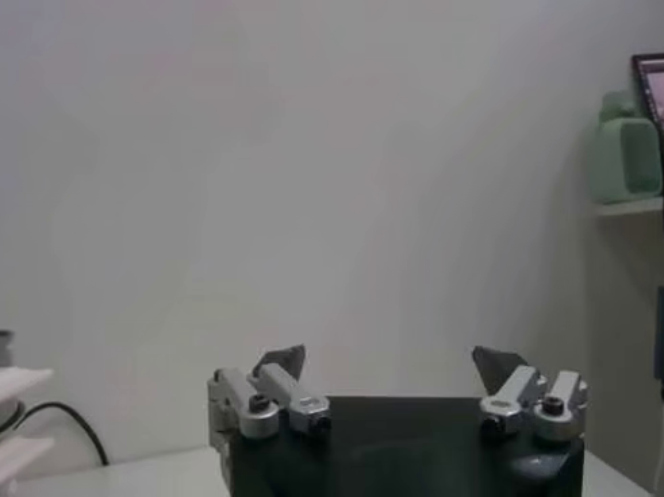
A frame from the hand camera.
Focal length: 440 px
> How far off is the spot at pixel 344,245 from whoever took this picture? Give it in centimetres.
68.7 cm
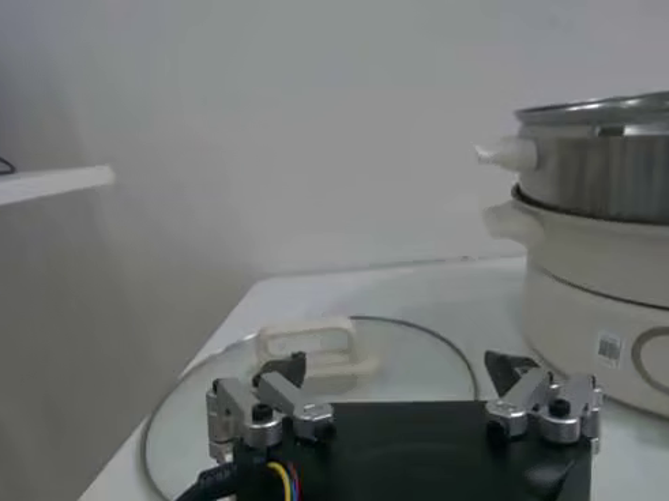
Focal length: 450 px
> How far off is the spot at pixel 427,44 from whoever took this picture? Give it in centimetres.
60.7 cm
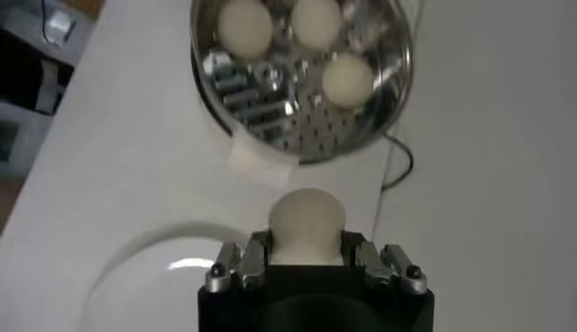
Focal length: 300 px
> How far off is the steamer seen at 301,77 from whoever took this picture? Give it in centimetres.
43.3 cm
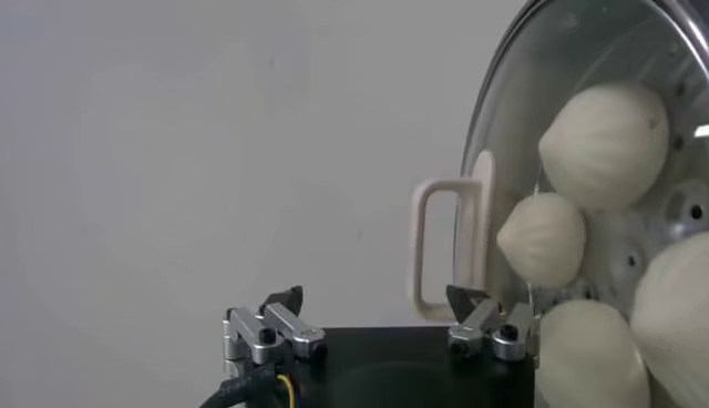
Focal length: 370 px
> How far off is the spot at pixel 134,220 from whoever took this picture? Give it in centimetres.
52.6 cm
